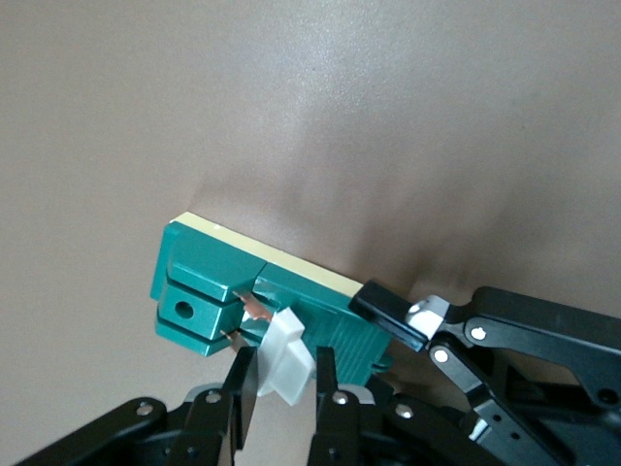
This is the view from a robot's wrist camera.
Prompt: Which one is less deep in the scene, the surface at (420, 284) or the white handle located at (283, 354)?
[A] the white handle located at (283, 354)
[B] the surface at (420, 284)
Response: [A] the white handle located at (283, 354)

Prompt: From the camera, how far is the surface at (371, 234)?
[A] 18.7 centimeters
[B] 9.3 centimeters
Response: [A] 18.7 centimeters

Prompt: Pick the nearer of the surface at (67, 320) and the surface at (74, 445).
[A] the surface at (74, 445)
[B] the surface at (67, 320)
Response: [A] the surface at (74, 445)

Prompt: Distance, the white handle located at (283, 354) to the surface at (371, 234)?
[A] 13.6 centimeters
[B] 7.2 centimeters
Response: [B] 7.2 centimeters

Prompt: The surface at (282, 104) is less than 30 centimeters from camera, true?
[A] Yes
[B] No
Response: [A] Yes

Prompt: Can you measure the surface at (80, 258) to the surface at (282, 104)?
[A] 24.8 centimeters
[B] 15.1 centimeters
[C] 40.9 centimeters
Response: [B] 15.1 centimeters

